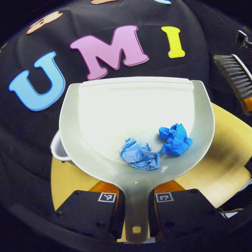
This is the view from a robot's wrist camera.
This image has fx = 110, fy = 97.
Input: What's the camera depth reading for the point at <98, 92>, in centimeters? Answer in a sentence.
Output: The point at <98, 92> has a depth from the camera of 16 centimeters.
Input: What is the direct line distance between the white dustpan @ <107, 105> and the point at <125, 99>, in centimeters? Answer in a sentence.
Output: Measured point to point, the white dustpan @ <107, 105> and the point at <125, 99> are 3 centimeters apart.
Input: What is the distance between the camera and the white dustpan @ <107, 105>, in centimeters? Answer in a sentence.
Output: Measured from the camera, the white dustpan @ <107, 105> is 17 centimeters away.
